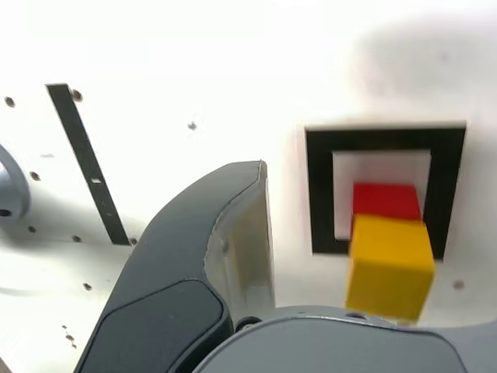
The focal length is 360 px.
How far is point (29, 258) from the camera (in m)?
0.383
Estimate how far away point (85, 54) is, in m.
0.246
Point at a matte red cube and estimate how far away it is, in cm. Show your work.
Pixel: (395, 201)
Edge pixels: (353, 199), (418, 202)
Size in pixels = sqrt((418 - 353)^2 + (202 - 199)^2) = 65 px
Real size: about 4.0 cm
Distance from the camera = focal length * real size / size in pixels = 360 * 4.0 / 65 = 22.2 cm
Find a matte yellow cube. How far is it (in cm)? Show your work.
Pixel: (392, 264)
Edge pixels: (351, 263), (433, 273)
Size in pixels = sqrt((433 - 351)^2 + (273 - 263)^2) = 83 px
Real size: about 4.0 cm
Distance from the camera = focal length * real size / size in pixels = 360 * 4.0 / 83 = 17.3 cm
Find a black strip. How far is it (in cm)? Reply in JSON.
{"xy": [60, 95], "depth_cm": 26.7}
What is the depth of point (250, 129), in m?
0.247
